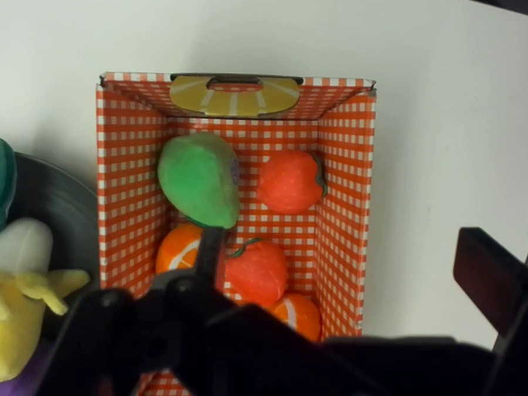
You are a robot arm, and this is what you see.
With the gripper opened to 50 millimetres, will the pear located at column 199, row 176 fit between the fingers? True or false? false
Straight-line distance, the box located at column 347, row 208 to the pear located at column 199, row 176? 111 millimetres
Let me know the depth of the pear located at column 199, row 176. 319 millimetres
